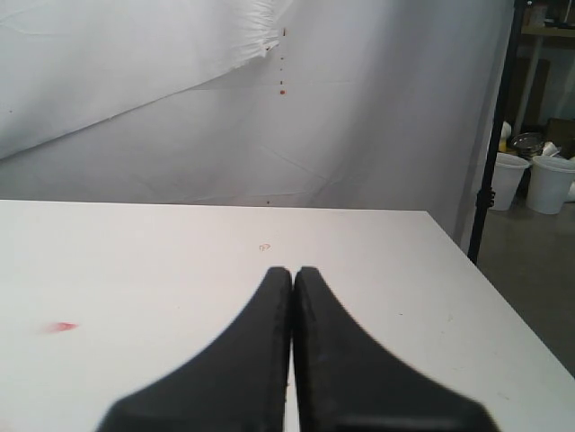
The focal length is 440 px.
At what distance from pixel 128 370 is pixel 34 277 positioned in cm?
19.3

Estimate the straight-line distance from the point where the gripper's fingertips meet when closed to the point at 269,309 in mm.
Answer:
31

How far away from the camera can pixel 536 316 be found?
1753 millimetres

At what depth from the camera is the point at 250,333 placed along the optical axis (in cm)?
8.1

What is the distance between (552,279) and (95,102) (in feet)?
6.661

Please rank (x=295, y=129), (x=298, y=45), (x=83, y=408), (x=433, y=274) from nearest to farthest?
(x=83, y=408) < (x=433, y=274) < (x=298, y=45) < (x=295, y=129)

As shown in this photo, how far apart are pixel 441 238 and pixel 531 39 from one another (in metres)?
3.431

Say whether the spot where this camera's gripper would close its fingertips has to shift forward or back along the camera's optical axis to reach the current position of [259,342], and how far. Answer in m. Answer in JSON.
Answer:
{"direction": "back", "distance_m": 0.042}

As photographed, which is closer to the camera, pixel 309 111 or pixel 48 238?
pixel 48 238

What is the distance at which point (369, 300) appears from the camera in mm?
506

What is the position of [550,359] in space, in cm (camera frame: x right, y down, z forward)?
(25.8, 15.9, 43.8)

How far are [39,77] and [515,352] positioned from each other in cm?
90.2

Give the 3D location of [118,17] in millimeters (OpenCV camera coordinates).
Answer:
(-316, -337, 838)

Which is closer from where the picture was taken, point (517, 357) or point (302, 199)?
point (517, 357)

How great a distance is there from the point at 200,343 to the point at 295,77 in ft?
2.110

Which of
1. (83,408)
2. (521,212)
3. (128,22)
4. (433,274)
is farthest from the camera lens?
(521,212)

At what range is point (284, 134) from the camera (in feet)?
3.164

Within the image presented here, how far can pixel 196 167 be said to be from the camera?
3.189 feet

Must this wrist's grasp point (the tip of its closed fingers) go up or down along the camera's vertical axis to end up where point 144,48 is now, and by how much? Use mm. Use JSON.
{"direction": "up", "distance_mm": 322}

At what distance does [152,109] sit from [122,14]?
18.1 cm

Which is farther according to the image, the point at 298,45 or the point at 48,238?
the point at 298,45

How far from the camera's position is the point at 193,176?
979mm

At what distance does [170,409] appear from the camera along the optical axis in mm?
53

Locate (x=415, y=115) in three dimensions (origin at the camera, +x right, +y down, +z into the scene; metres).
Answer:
(0.283, -0.179, 0.977)

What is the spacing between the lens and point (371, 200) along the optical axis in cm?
104.3

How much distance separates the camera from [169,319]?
0.449 meters

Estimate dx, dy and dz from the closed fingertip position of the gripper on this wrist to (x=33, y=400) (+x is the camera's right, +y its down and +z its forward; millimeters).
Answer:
(-199, 125, 228)
